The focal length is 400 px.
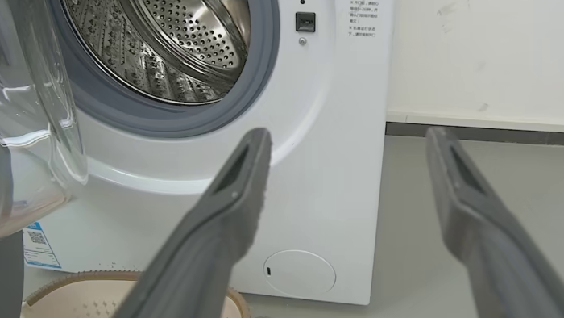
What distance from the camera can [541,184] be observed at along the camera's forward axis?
0.901m

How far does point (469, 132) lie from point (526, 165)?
171mm

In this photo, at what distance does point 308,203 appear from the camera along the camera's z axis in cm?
55.6

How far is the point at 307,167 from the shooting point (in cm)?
52.1

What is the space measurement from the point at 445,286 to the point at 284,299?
0.288 meters

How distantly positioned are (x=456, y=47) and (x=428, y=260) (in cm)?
53.6

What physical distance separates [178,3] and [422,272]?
28.72 inches

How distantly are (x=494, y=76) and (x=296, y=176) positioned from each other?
71.8 cm

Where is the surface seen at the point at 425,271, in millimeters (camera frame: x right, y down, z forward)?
(267, 211, 739)

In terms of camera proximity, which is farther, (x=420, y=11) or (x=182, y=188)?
(x=420, y=11)

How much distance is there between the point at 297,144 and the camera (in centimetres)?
50.3

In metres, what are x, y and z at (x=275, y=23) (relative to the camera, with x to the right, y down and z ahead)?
(-0.009, -0.153, 0.445)

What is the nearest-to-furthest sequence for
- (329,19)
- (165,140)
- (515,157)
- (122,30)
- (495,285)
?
(495,285)
(329,19)
(165,140)
(122,30)
(515,157)

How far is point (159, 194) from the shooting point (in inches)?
23.76

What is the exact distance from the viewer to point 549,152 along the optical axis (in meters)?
1.002

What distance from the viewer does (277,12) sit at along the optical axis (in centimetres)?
43.8

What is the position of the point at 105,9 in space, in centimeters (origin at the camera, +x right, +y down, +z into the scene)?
(-34.9, -29.7, 81.4)

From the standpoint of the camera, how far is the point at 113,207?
642 mm

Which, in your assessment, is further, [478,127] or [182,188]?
[478,127]

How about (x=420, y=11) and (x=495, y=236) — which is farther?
(x=420, y=11)

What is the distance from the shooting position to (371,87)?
437 mm

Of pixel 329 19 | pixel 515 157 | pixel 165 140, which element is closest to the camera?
pixel 329 19

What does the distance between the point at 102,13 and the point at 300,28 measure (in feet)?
1.763
